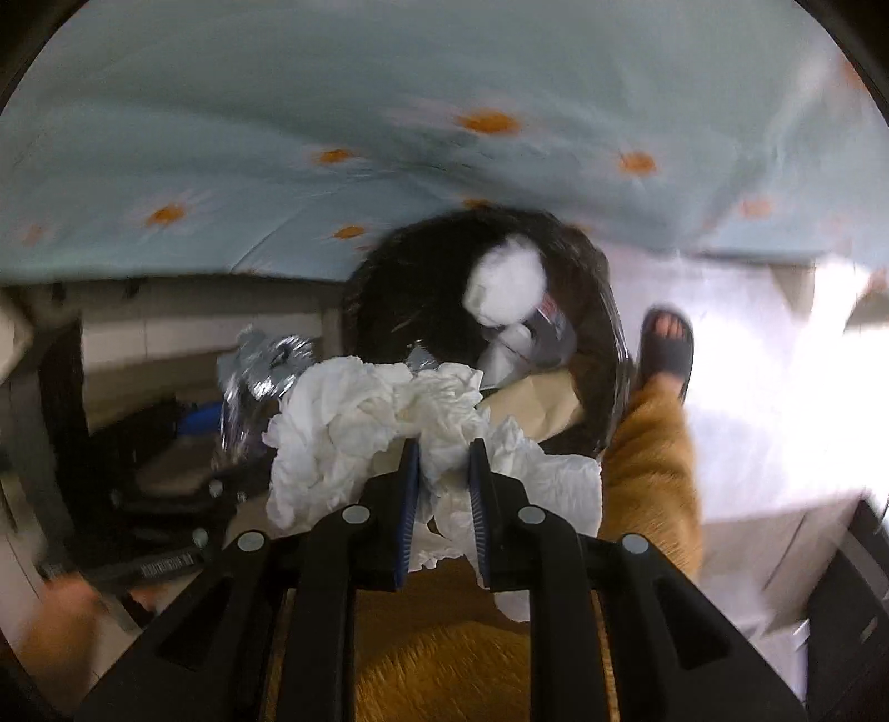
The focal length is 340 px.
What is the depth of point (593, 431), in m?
0.243
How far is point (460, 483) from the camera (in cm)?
11.5
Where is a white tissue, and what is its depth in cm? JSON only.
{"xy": [507, 284], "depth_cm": 23.8}
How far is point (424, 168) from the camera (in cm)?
17.1
